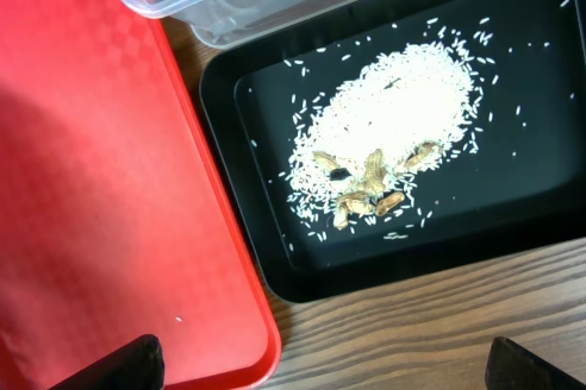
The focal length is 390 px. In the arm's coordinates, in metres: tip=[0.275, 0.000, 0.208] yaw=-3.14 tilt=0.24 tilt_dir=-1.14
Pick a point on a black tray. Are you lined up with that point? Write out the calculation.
Black tray: at (574, 189)
Going straight down, the gripper lands at: (352, 204)
Offset right in the picture ≈ 0.162 m
Offset up in the picture ≈ 0.014 m
Picture right, in the arm's axes = (cos(yaw), sin(yaw)) = (cos(-3.14), sin(-3.14)) = (-1.000, -0.002)
Picture up, in the arm's axes = (-sin(yaw), cos(yaw)) = (0.002, -1.000)
Move = offset right · picture right + offset up · picture up = 0.162 · (-1.000, -0.002) + 0.014 · (0.002, -1.000) = (-0.162, -0.014) m
New position = tip + move = (0.275, 0.000) + (-0.162, -0.014) = (0.113, -0.014) m
Length of the move = √((-0.162)² + (-0.014)²) = 0.163 m
Lined up (within 0.02 m)? 0.163 ≥ 0.02, so no
